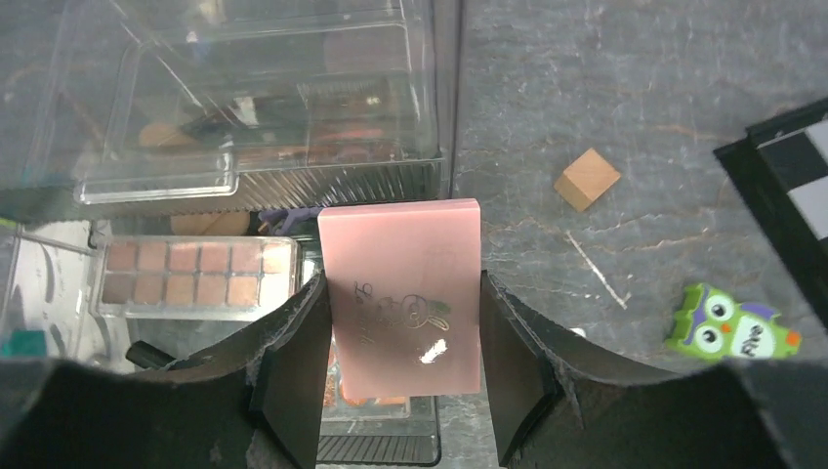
In a horizontally mirrored copy of this shot, the tan wooden cube located at (x=587, y=179) sits on which side of the pink compact, right or left? Answer in JSON.
Answer: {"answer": "left"}
Measuring each object's horizontal distance from the right edge of the image, which is farther, the tan wooden cube located at (x=587, y=179) or the pink compact? Answer in JSON.
Answer: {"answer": "the pink compact"}
If you rotated this photo by 180 degrees, would the pink compact be the lower of the two, compared with the tan wooden cube located at (x=587, y=179)? Answer in JSON.
Answer: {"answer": "no"}
